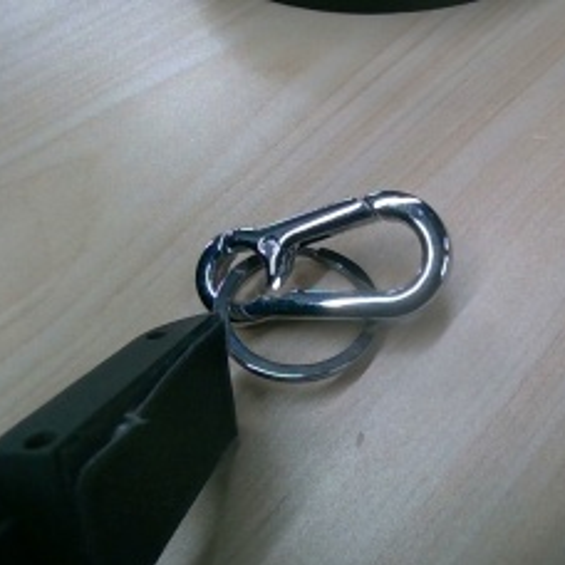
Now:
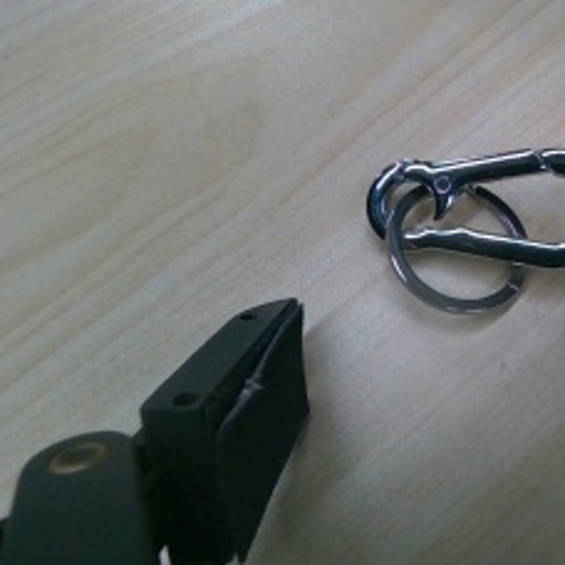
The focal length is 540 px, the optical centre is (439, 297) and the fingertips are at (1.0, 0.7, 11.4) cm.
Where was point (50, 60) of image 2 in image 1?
out of view
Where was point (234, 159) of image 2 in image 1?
[63, 258]
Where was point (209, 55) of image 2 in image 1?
[43, 159]
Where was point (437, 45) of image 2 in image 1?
[281, 119]
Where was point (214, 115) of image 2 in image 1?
[44, 217]
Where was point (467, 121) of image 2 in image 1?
[312, 187]
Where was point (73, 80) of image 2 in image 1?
out of view
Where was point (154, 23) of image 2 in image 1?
out of view
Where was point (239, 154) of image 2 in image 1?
[69, 253]
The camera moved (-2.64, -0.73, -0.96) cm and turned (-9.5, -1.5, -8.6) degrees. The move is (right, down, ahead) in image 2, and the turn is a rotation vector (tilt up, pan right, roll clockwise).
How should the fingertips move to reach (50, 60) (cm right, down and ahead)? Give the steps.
Same point in image 1: out of view, so can't triangulate
Estimated depth ≈ 12.5 cm
Right of the camera = (x − centre x) × depth ÷ focal length = (50 − 439) × 12.5 ÷ 540 = -9.0 cm
Down from the camera = (y − centre y) × depth ÷ focal length = (60 − 297) × 12.5 ÷ 540 = -5.5 cm
Offset = (right, down, depth) − fingertips = (-9.0, -5.5, 12.5) − (1.0, 0.7, 11.4) = (-10.0, -6.2, 1.1) cm
Is that point where the fingertips would close? no
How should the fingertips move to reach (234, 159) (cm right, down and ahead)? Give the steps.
Same point in image 1: (63, 258)
Lens distortion: small
With the camera's turn undone = (63, 258) rotated by (9.5, 1.5, 8.6) degrees = (88, 111)
Disparity in x = 88 − 234 = -146 px
Pixels from centre = 88 − 439 = -351 px
Depth = (focal length × move right − pixels from centre × move ahead) ÷ disparity = (540 × (-2.64) − (-351) × (-0.96)) ÷ (-146) = (-1425.6 − 336.96) ÷ (-146) = -1762.56 ÷ (-146) = 12.1 cm
Right of the camera = (x − centre x) × depth ÷ focal length = (234 − 439) × 12.1 ÷ 540 = -4.6 cm
Down from the camera = (y − centre y) × depth ÷ focal length = (159 − 297) × 12.1 ÷ 540 = -3.1 cm
Offset = (right, down, depth) − fingertips = (-4.6, -3.1, 12.1) − (1.0, 0.7, 11.4) = (-5.6, -3.8, 0.7) cm
Is that point where the fingertips would close? no
